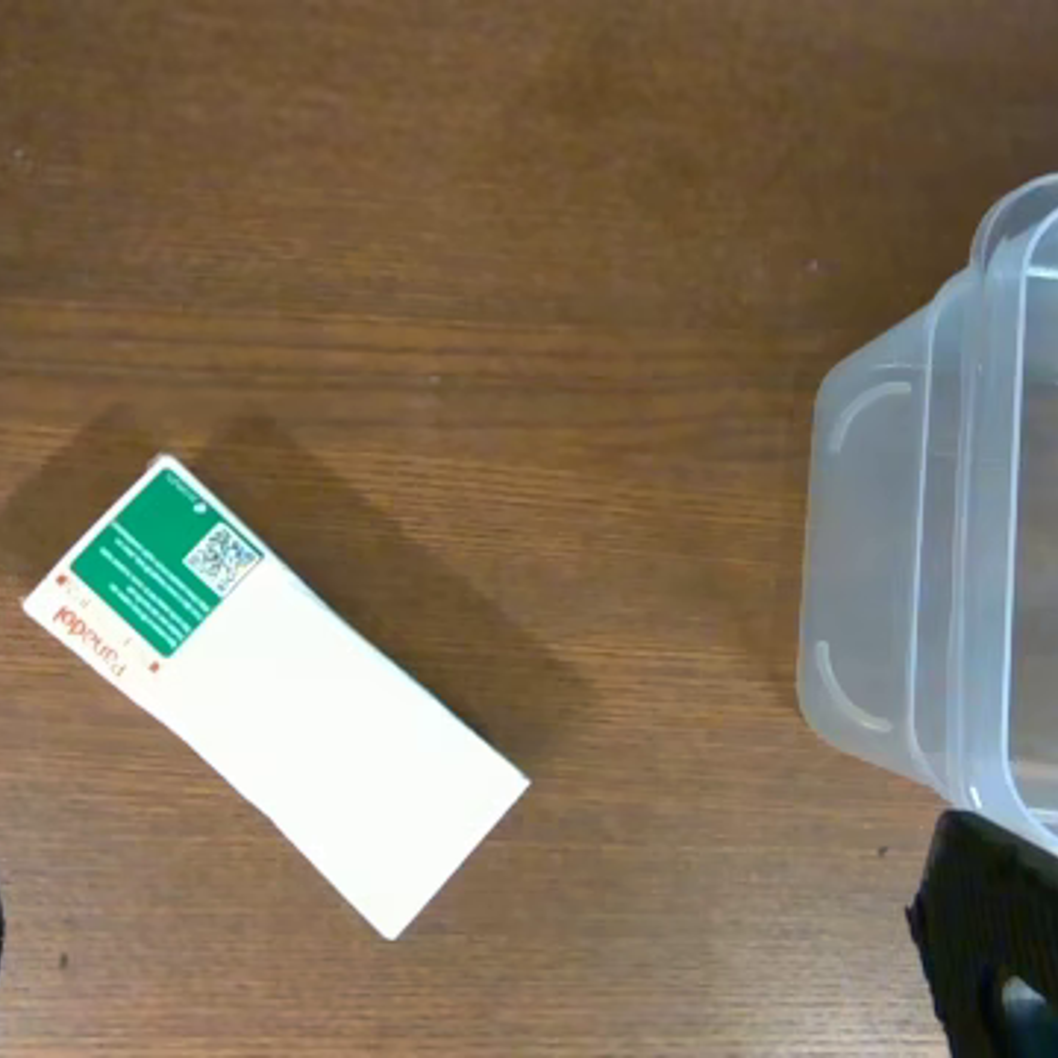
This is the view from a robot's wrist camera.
Is the green label at 166,559 less or more of a hazard to an arm working on the right side of the view than to one on the left? Less.
If the robot shifts sideways to the camera's left, does it go toward or away from the green label at 166,559? Toward.
